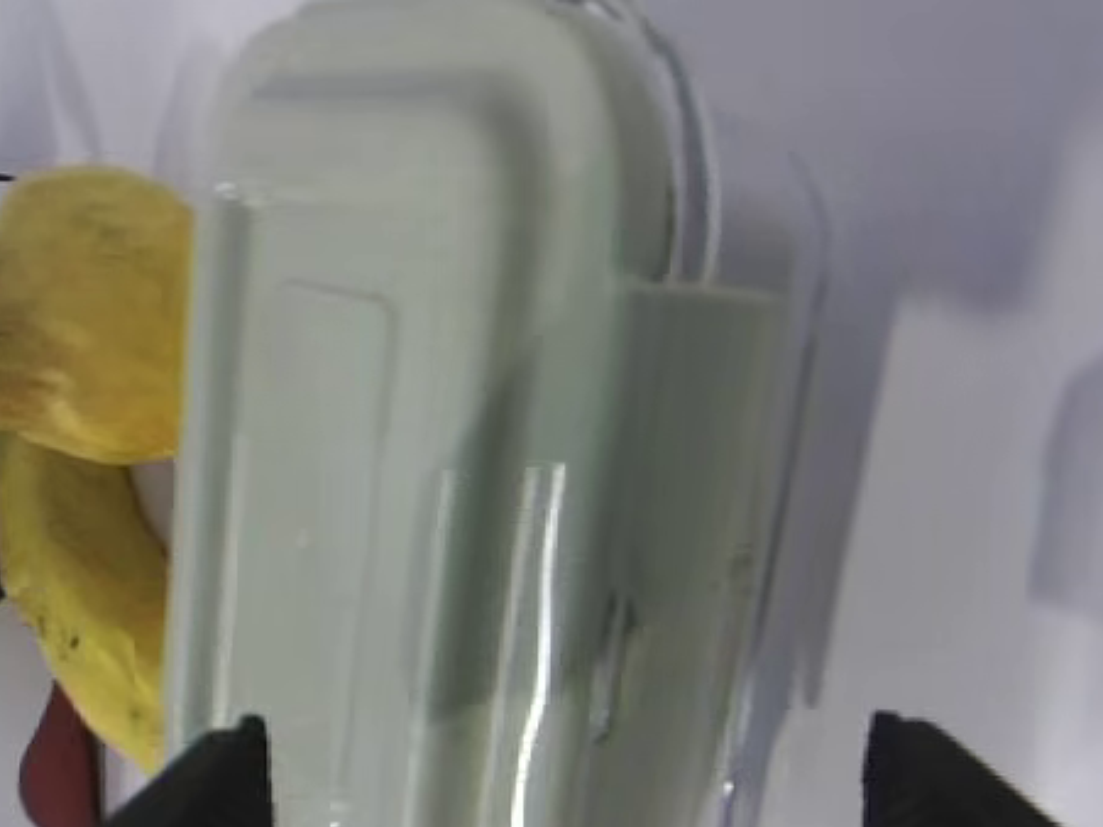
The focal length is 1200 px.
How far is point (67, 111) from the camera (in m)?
0.384
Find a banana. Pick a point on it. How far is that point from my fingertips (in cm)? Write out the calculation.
Where the fingertips would meet: pixel (558, 794), depth ≈ 12.1 cm
Banana: pixel (45, 336), depth ≈ 25.8 cm
Ahead = object depth - fingertip depth = 25.8 - 12.1 = 13.7 cm
Right of the fingertips ≈ -11.1 cm
Down from the fingertips ≈ -6.9 cm
Total distance = sqrt(ahead^2 + right^2 + down^2) = sqrt(13.7^2 + (-11.1)^2 + (-6.9)^2) = 18.9 cm
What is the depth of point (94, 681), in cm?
29.2
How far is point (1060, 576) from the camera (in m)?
0.148
